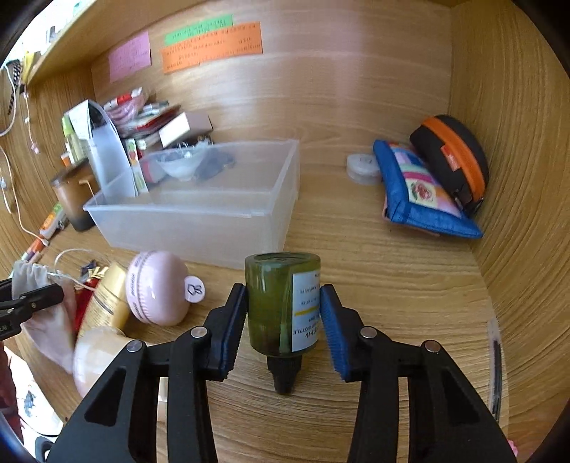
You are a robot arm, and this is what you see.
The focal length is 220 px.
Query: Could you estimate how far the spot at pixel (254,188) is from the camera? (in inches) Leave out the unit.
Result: 12.6
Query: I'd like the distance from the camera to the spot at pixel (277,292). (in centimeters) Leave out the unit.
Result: 10.0
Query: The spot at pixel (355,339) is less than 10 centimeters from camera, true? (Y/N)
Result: Y
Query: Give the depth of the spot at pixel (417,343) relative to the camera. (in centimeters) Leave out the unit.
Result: 14.0
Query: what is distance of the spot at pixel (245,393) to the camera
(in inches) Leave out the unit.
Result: 5.0
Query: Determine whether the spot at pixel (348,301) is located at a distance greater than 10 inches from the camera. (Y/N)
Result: N
